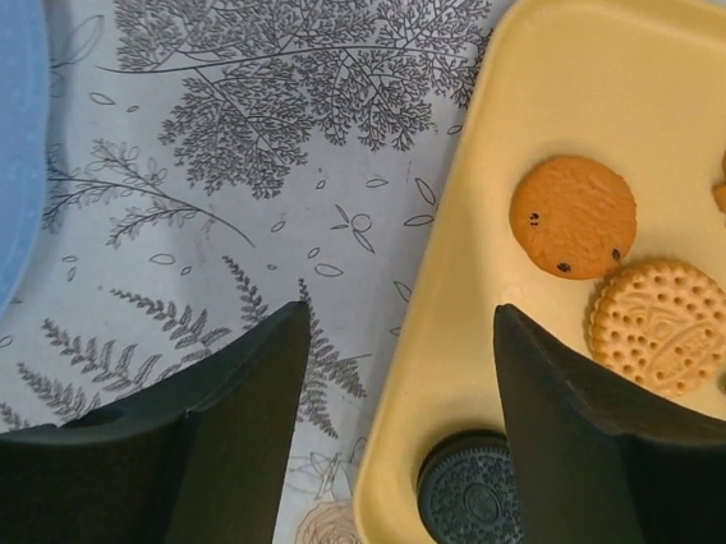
<question>The gripper stays where it is. In which sideways direction in the picture should the dark sandwich biscuit at (467,487) be moved to line up with it?</question>
<answer>left</answer>
<question>Using the dark sandwich biscuit at (467,487) as the origin, is the round brown biscuit at (571,219) up or down along the image's vertical axis?</question>
<answer>up</answer>
<question>To head to the dark sandwich biscuit at (467,487), should the dotted biscuit at (658,326) move down or up in the image?</question>
<answer>down</answer>
<question>Toward the dark sandwich biscuit at (467,487): must the dotted biscuit at (658,326) shift left or right in the frame?</question>
<answer>left</answer>
<question>Looking at this shot, are the fingertips on the left side of the round brown biscuit at (571,219)? (Y/N)</question>
<answer>Y</answer>
